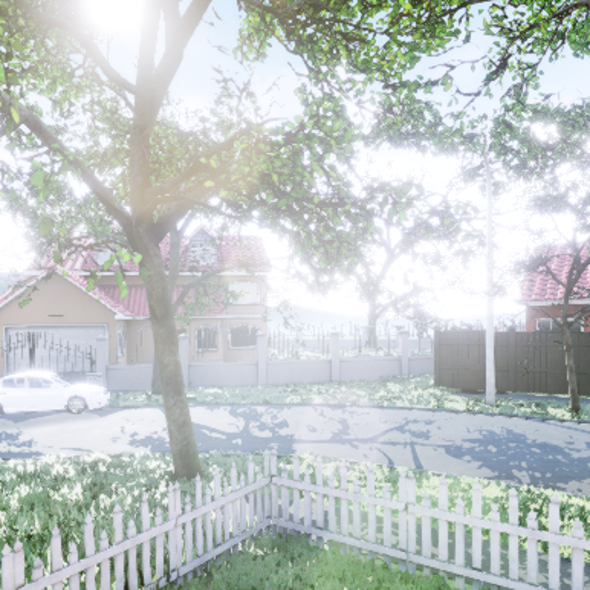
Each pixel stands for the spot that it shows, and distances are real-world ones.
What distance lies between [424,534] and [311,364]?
1865cm

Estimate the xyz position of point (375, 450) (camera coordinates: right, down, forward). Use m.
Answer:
(1.93, 3.80, 11.50)

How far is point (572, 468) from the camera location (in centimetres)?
983

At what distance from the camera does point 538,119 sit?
23.3 metres

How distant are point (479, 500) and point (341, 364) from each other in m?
19.3

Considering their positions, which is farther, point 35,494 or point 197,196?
point 197,196

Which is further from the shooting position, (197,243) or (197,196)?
(197,243)

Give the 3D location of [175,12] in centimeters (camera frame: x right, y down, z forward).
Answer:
(-216, -500, 932)

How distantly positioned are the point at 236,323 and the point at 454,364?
17.0 m

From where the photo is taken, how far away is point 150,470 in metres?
9.48

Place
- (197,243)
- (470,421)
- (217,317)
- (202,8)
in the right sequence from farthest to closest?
(197,243) → (217,317) → (470,421) → (202,8)

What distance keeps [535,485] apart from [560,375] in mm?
10888

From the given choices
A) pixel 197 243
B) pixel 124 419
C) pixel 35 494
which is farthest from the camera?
pixel 197 243

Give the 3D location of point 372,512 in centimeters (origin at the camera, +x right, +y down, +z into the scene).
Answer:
(95, 270, 579)

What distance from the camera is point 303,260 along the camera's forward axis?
308 inches

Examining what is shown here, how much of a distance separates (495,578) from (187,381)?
19232mm

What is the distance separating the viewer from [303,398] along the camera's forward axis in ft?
63.6

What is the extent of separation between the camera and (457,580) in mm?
5176

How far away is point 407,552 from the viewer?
18.1 feet

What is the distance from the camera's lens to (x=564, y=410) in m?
15.7

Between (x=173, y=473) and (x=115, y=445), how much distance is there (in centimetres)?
355

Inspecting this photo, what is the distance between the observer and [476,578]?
5056 millimetres

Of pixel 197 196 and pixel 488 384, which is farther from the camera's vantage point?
pixel 488 384
